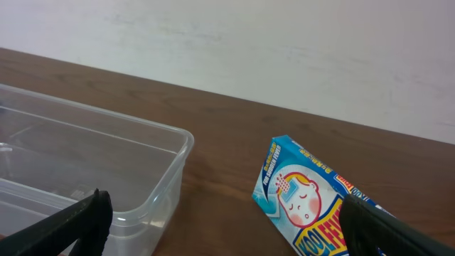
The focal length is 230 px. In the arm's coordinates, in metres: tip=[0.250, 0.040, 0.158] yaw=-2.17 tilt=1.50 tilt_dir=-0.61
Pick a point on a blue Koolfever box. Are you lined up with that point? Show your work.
Blue Koolfever box: at (312, 206)
Where the gripper would land if lowered vertically: below the image
Error right in the image ≈ 0.100 m
Error up in the image ≈ 0.103 m
Image right, in the arm's axes = (cos(yaw), sin(yaw)) = (cos(-2.17), sin(-2.17)) = (-0.564, -0.826)
Image up, in the arm's axes = (-sin(yaw), cos(yaw)) = (0.826, -0.564)
Move = error right · image right + error up · image up = 0.100 · (-0.564, -0.826) + 0.103 · (0.826, -0.564) = (0.029, -0.141) m
Goal = tip + move = (0.250, 0.040) + (0.029, -0.141) = (0.279, -0.101) m
Distance to move = √(0.029² + (-0.141)²) = 0.144 m
Lined up (within 0.02 m)? 0.144 ≥ 0.02, so no
